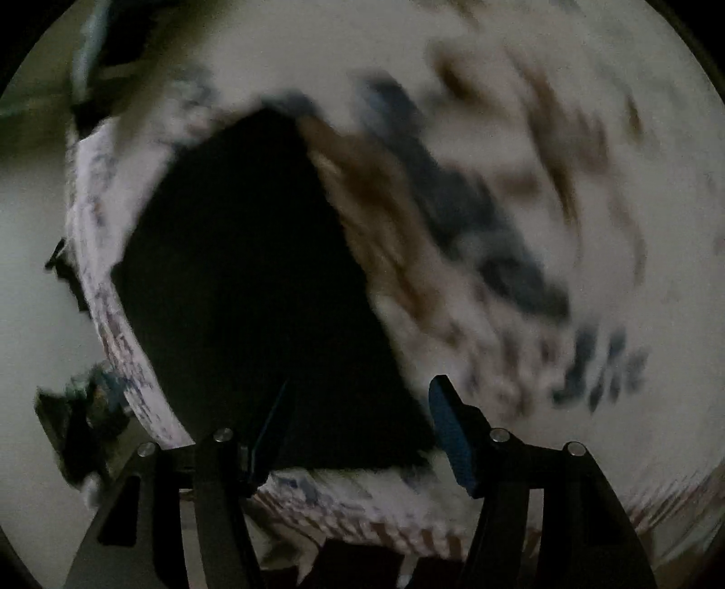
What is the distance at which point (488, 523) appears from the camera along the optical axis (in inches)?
1.74

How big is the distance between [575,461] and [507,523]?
34mm

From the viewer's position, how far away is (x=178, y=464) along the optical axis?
0.064 metres

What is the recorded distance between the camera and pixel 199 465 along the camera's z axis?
61 mm

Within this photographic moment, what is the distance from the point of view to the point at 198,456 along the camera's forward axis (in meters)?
0.065

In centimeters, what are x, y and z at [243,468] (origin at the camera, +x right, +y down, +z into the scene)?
(-3.3, 4.6, 6.6)

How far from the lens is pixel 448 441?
0.094m

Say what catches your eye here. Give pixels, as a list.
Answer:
- bedspread (544, 227)

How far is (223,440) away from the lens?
7.3 centimetres

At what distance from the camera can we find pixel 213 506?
47 millimetres

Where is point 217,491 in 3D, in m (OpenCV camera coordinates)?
(-0.035, 0.045, 0.052)

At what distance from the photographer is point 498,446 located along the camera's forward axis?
0.070 m
